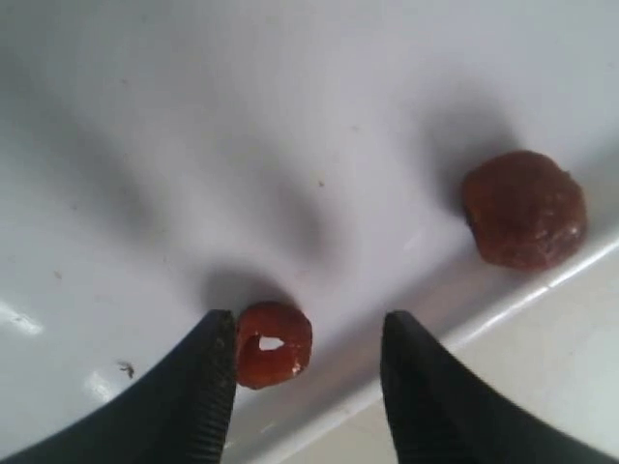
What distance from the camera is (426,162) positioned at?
0.121 meters

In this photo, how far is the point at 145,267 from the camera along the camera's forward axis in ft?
0.456

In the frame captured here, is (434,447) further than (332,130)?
No

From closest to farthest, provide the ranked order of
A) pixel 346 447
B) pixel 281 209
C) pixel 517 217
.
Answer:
pixel 517 217, pixel 281 209, pixel 346 447

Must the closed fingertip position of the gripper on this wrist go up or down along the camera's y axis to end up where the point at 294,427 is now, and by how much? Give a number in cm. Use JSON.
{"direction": "down", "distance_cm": 3.6}

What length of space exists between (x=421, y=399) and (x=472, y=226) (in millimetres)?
45

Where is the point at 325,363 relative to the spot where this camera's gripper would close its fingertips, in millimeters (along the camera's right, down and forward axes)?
(6, 14, 26)

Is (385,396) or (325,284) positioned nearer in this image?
(385,396)

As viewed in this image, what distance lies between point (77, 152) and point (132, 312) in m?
0.050

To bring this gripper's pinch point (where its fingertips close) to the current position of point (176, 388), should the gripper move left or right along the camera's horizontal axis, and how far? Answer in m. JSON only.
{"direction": "left", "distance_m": 0.022}

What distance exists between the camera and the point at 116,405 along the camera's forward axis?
0.075m

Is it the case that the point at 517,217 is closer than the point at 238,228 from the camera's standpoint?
Yes

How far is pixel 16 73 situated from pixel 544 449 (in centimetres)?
13.6

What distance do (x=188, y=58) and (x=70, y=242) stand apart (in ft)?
0.210

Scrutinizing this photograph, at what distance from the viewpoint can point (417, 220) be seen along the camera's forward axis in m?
0.127

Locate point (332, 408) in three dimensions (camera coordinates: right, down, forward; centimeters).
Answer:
(0.7, 5.9, 14.6)

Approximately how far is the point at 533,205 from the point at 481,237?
0.014 m

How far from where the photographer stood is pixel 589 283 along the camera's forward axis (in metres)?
0.132

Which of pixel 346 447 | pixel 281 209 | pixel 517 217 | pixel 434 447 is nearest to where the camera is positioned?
pixel 434 447

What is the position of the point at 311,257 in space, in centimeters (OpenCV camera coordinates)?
(0.1, 1.2, 13.4)

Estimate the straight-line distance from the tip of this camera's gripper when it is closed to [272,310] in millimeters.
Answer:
19

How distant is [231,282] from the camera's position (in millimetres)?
139

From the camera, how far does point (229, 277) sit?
138mm

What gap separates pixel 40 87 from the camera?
122 millimetres

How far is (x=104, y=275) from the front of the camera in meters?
0.141

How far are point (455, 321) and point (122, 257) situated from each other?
96mm

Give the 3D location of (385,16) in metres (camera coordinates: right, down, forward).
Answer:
(0.018, -0.045, 0.109)
